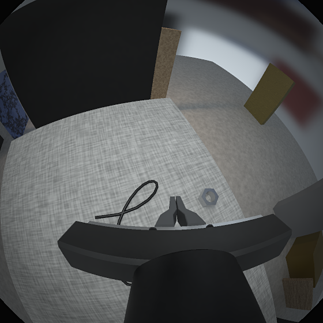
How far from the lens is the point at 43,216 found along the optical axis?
0.16 metres

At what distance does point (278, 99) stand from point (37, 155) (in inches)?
116.55

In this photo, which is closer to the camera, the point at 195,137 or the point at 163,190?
the point at 163,190

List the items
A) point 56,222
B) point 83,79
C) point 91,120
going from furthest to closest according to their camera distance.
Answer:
point 83,79 → point 91,120 → point 56,222

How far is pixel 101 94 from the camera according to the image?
44.8 centimetres

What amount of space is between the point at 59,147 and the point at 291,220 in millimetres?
2017

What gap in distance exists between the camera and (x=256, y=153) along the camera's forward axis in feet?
5.20

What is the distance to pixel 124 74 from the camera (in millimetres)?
418

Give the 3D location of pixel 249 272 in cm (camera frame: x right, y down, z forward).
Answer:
(18.3, 23.0, 16.0)

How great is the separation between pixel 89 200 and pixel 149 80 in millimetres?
507

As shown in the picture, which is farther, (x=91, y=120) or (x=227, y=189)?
(x=91, y=120)

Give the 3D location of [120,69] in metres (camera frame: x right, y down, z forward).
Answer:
(-0.154, -0.344, 0.391)

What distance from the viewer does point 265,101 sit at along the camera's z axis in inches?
71.05

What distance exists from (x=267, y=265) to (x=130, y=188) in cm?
175.9

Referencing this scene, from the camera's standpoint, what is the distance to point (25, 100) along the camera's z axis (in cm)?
26.7

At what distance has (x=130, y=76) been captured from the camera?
0.44 m

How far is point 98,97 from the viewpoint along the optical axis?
17.81 inches
